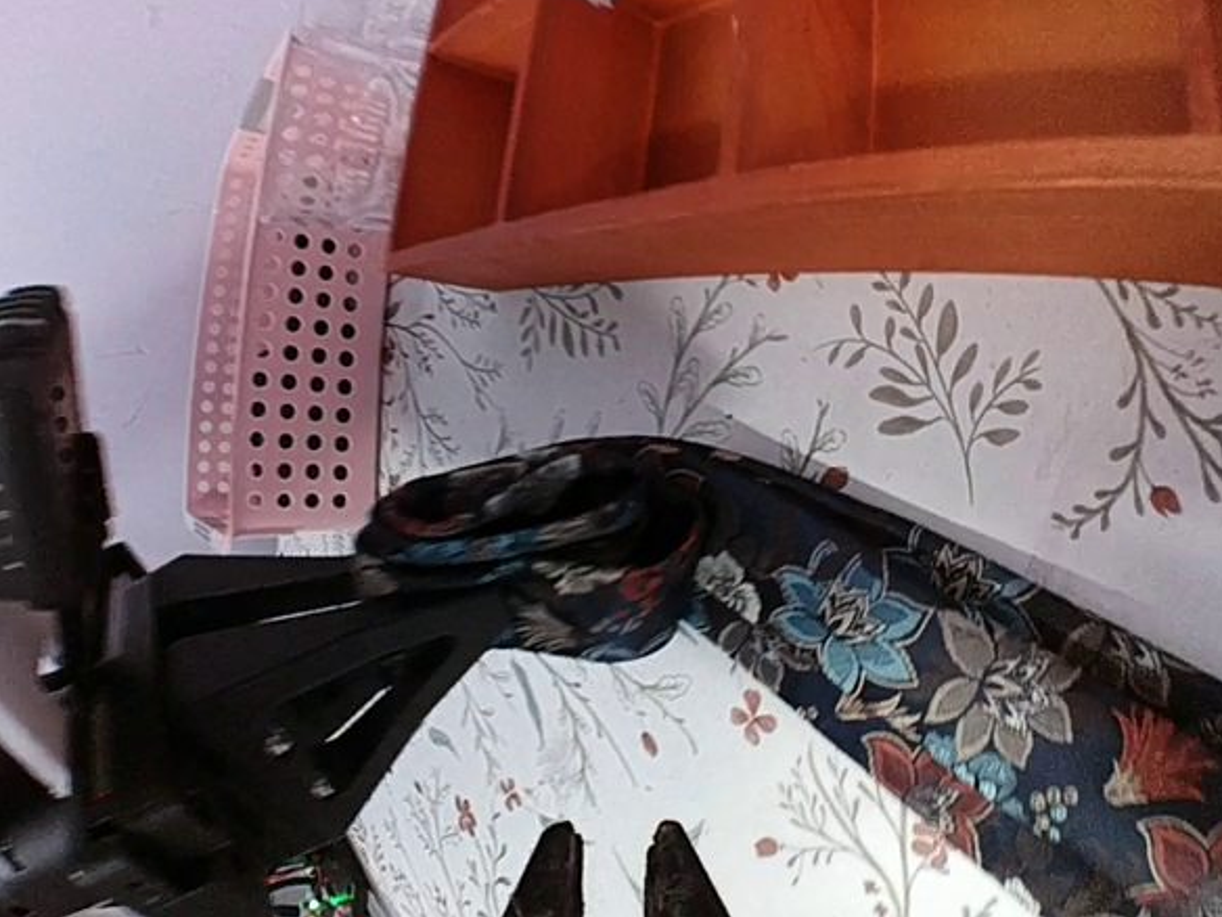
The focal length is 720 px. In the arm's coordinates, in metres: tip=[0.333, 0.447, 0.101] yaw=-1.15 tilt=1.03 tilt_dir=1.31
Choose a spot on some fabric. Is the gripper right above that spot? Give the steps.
Fabric: at (1051, 750)
Going straight down, the gripper lands at: (865, 750)
Error right in the image ≈ 0.040 m
Error up in the image ≈ 0.004 m
Image right, in the arm's axes = (cos(yaw), sin(yaw)) = (cos(-1.15), sin(-1.15)) = (0.408, -0.913)
Image up, in the arm's axes = (-sin(yaw), cos(yaw)) = (0.913, 0.408)
Move = error right * image right + error up * image up = 0.040 * (0.408, -0.913) + 0.004 * (0.913, 0.408) = (0.020, -0.035) m
Target = tip + move = (0.333, 0.447) + (0.020, -0.035) = (0.353, 0.412) m
Length of the move = sqrt(0.020^2 + (-0.035)^2) = 0.040 m
Lined up (within 0.02 m)? 0.040 >= 0.02, so no
